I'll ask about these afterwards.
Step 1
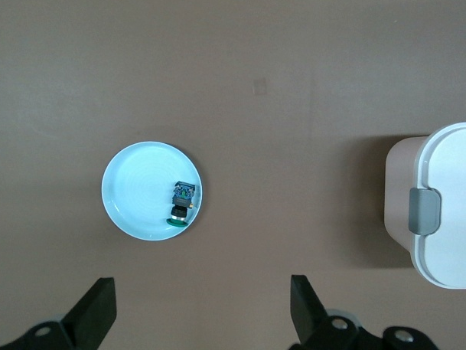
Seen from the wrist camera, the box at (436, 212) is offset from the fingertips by 299 millimetres to the right.
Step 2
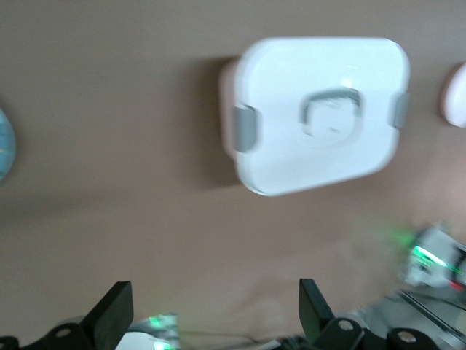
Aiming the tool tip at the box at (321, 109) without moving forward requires 149 millimetres to the right and 146 millimetres up.
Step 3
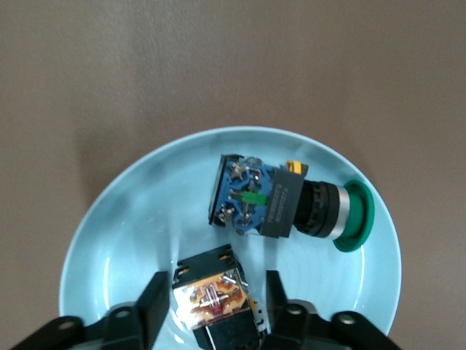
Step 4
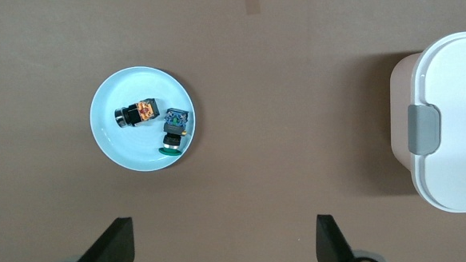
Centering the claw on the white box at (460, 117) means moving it 280 millimetres to the right and 26 millimetres up.
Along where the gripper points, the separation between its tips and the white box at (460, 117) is 227 millimetres.
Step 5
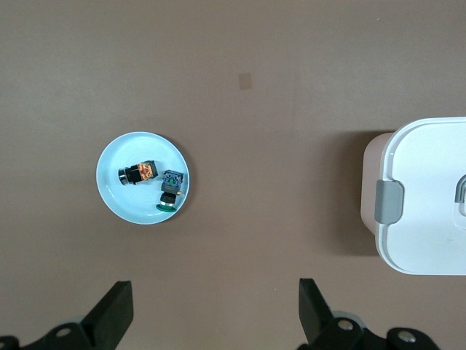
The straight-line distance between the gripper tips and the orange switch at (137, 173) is 420 millimetres.
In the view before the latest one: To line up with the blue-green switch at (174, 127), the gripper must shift left.
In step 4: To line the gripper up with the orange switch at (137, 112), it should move 174 millimetres to the left and 17 millimetres up.
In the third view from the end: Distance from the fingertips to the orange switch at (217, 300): 31 millimetres.
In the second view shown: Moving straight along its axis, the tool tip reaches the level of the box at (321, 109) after 304 millimetres.
